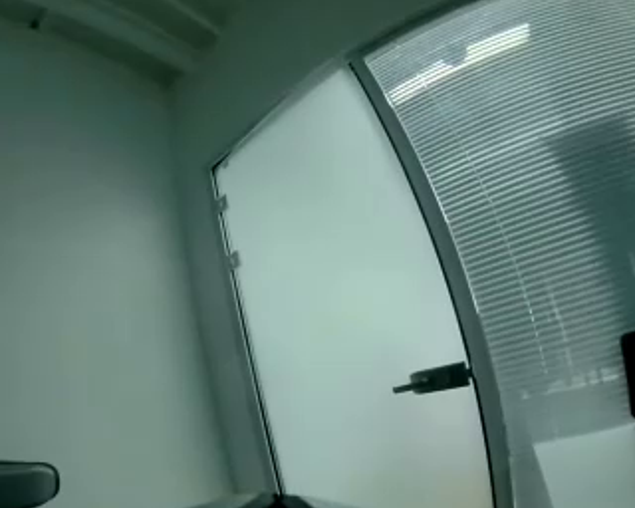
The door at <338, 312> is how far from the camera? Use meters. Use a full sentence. Seen from the camera, the door at <338, 312> lies at a depth of 1.09m.
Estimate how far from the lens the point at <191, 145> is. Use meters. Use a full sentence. The point at <191, 145> has a depth from the camera of 1.79m.
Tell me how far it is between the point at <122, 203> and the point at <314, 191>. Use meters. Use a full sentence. A straight line from the point at <122, 203> to the point at <314, 191> would be 1.01m long.
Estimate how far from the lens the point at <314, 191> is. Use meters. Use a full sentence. Seen from the camera, the point at <314, 191> lies at a depth of 1.26m.
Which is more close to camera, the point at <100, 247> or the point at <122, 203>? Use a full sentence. When the point at <100, 247> and the point at <122, 203> are compared by distance to the camera, the closer is the point at <100, 247>.
